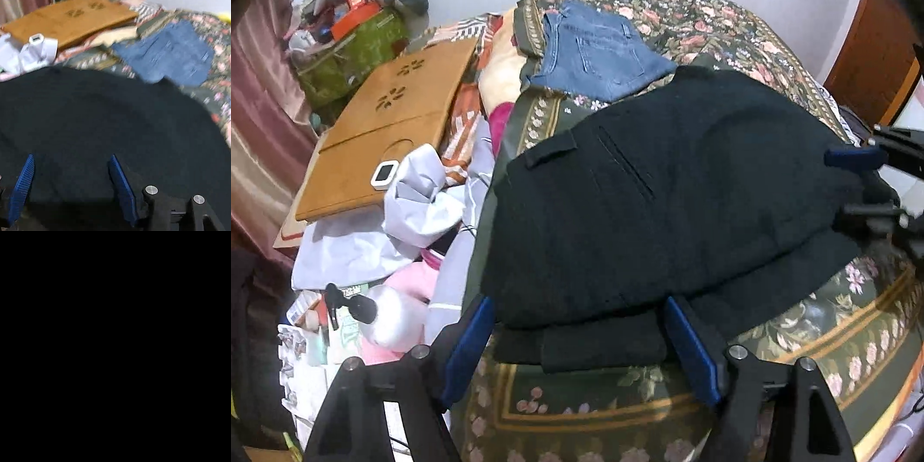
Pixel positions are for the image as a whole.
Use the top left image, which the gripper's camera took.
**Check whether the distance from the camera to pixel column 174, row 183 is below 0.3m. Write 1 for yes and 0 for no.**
1

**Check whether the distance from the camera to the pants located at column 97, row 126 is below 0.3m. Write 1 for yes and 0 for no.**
1

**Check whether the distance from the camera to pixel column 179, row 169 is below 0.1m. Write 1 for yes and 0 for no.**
0

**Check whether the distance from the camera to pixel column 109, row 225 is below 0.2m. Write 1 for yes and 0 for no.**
1

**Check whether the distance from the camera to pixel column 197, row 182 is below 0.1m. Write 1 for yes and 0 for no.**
0

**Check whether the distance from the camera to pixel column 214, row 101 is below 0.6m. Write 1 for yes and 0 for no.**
1

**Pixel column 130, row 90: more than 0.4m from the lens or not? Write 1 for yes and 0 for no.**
0

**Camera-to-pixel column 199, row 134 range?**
It's about 0.180m away.

